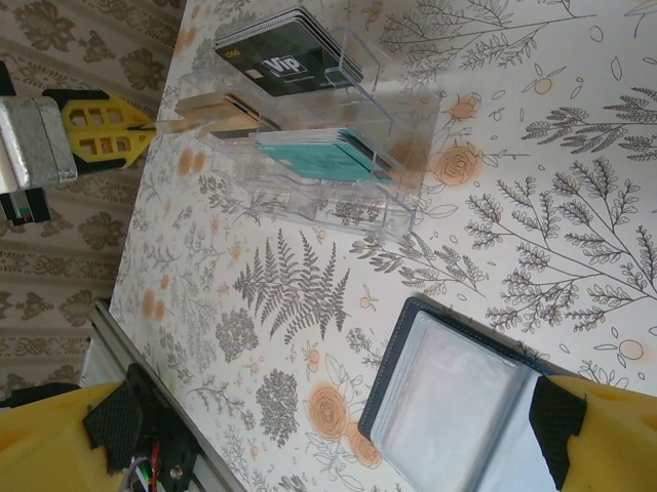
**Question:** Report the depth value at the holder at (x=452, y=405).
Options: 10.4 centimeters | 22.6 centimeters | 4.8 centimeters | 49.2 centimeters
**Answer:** 22.6 centimeters

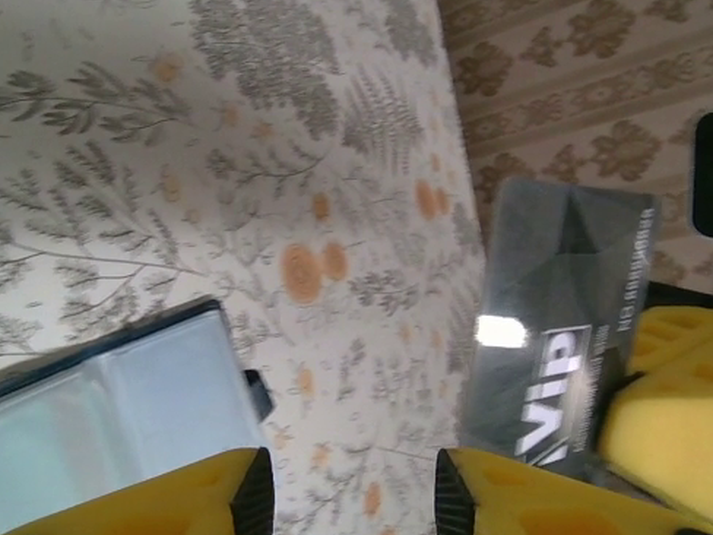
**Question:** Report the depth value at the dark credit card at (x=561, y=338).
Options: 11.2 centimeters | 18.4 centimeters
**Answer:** 11.2 centimeters

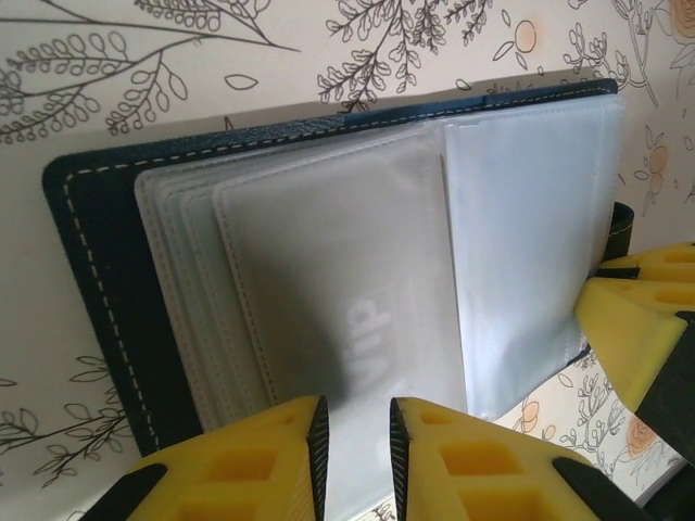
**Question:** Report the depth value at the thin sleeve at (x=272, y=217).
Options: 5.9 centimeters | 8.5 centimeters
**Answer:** 8.5 centimeters

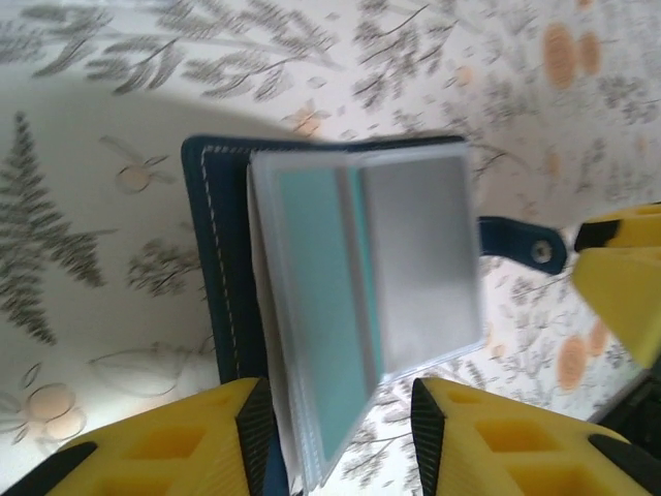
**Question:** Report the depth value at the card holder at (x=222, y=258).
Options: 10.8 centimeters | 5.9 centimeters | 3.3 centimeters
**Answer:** 10.8 centimeters

